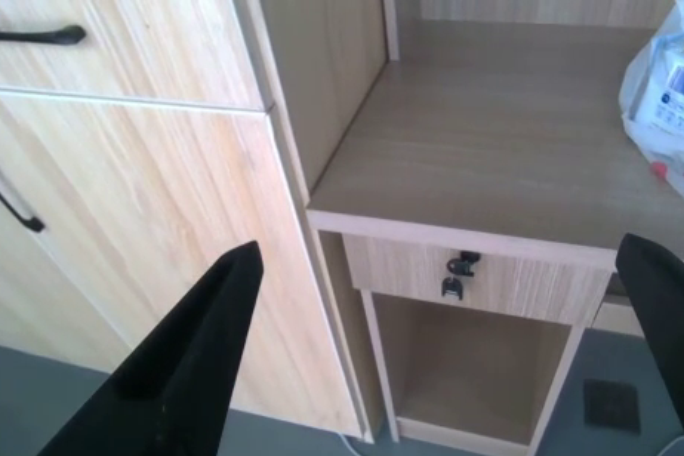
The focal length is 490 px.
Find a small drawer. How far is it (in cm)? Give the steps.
Location: (518, 287)
Opposite edges: (350, 263), (599, 298)
Span in the image = sqrt((599 - 350)^2 + (298 - 263)^2) = 251 px
Actual span: about 28.1 cm
Depth = focal length * actual span / span in the image = 490 * 28.1 / 251 = 54.9 cm
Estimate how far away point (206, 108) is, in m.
0.44
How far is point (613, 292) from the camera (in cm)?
52.4
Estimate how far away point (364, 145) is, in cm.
57.4
